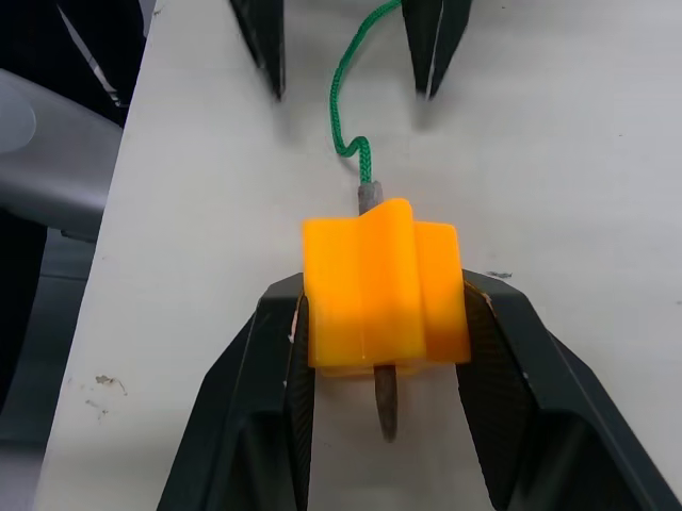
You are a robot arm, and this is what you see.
Q1. Who is nearer to the camera, the spot at pixel [84, 141] or the orange-yellow block located at [384, 284]? Answer in a sentence.
A1. The orange-yellow block located at [384, 284] sits closer.

Q2. Say the depth of the spot at pixel [217, 379]. (Unit: cm) Answer in a sentence.
A2. It's roughly 6.5 cm from the lens.

Q3. How far is the spot at pixel [261, 380] from me, looking through this camera, in cm? Tell me briefly.
A3. 6.2 cm, roughly.

Q4. Does the spot at pixel [405, 407] or the spot at pixel [480, 234] sit farther from the camera? Answer in a sentence.
A4. The spot at pixel [480, 234] is further away.

